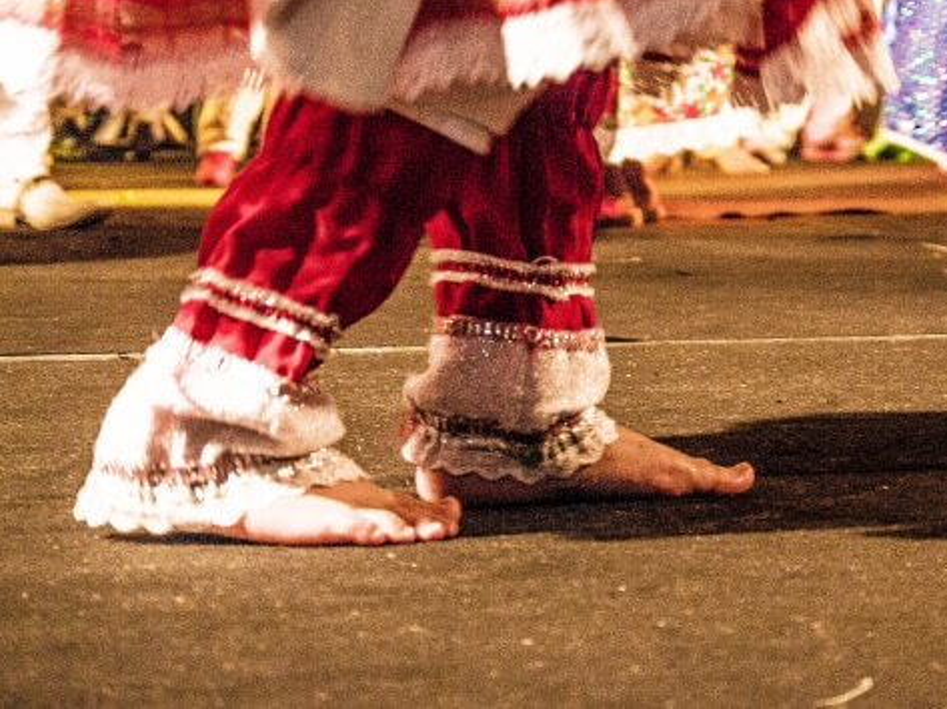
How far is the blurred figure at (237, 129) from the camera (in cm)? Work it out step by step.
Edges: (254, 72), (200, 186)
Real span ≈ 37.8 cm
Apparent span = √((254 − 200)² + (186 − 72)²) = 126 px
Focal length ≈ 1800 px
Distance from the camera = focal length × real span / apparent span = 1800 × 37.8 / 126 = 540.0 cm
